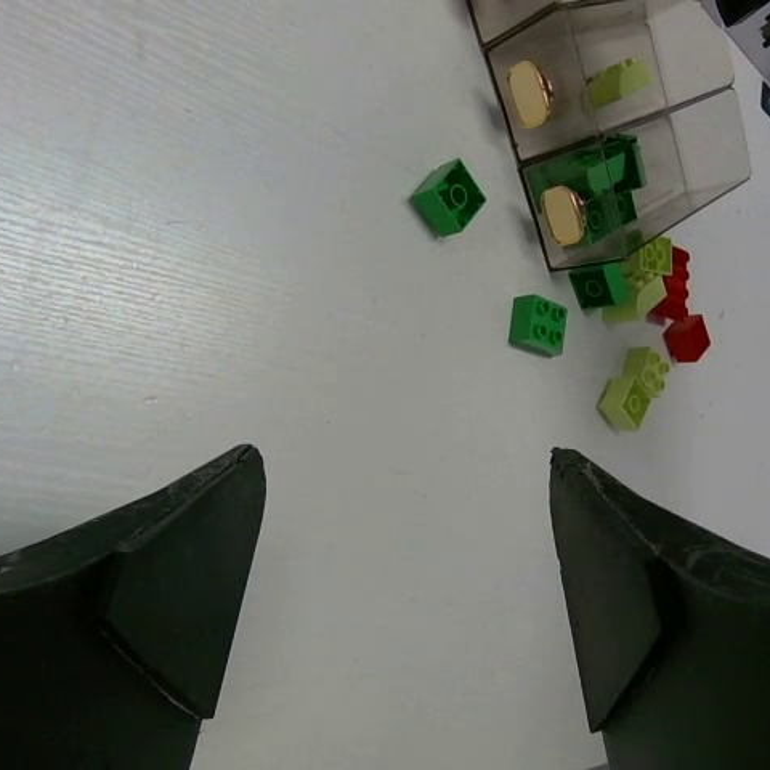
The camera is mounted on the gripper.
- fingertips to the green lego located at (448, 199) along approach axis: 24.2 centimetres.
- fingertips to the square green brick located at (602, 287) along approach axis: 27.1 centimetres.
- the green lego located at (448, 199) lateral side: Right.
- the square green brick located at (602, 287) L/R: Right.
